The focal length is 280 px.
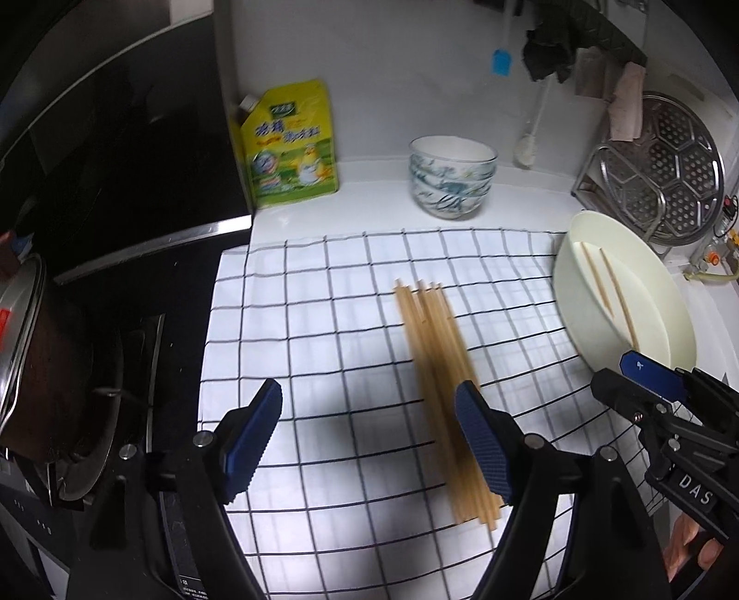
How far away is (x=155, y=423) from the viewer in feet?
0.667

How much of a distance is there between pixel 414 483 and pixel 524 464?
0.537 feet

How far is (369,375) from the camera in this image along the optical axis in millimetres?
249

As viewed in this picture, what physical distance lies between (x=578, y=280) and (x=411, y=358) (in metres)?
0.201

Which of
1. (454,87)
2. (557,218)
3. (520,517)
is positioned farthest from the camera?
(557,218)

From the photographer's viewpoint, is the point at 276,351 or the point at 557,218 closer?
the point at 276,351

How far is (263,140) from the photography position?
31.7cm

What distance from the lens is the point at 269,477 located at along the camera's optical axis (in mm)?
189

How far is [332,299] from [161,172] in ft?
0.921

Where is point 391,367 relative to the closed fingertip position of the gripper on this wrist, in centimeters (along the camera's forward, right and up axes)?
(12.3, 2.1, -1.8)

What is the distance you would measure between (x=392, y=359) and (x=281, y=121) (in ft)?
1.114

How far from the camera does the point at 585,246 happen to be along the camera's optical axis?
344 mm

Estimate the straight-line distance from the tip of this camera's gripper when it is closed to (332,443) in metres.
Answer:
0.115

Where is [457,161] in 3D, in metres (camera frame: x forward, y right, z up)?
(0.283, 0.103, 0.171)

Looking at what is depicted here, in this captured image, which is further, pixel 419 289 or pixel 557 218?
pixel 557 218

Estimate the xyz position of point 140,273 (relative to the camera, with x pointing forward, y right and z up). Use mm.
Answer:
(307, -328, 52)

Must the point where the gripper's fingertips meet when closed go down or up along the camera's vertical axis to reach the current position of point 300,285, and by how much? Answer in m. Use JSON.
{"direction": "up", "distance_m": 0.061}

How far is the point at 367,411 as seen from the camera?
23.0cm

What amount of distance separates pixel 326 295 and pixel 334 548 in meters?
0.240

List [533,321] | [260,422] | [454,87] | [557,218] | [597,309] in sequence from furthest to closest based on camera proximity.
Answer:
[557,218] > [454,87] > [533,321] > [597,309] > [260,422]

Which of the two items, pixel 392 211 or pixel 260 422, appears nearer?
pixel 260 422

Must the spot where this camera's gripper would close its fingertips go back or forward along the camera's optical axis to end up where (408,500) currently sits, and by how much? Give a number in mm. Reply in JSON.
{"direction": "forward", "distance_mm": 57}

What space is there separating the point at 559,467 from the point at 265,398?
4.00 inches

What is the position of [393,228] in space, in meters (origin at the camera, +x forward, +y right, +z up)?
(0.366, 0.032, 0.108)

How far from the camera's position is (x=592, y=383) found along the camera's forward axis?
0.381ft

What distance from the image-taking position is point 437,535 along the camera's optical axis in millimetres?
169

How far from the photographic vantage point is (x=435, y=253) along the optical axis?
0.330m
